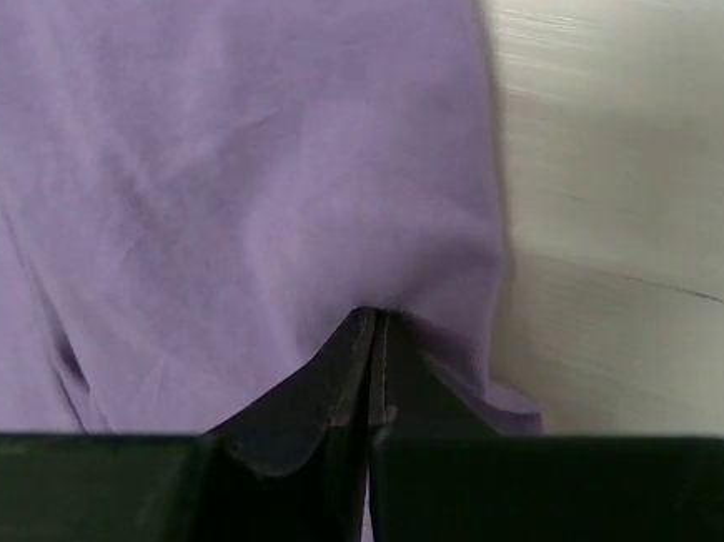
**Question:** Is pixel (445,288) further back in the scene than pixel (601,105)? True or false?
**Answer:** true

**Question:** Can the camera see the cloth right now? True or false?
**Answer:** true

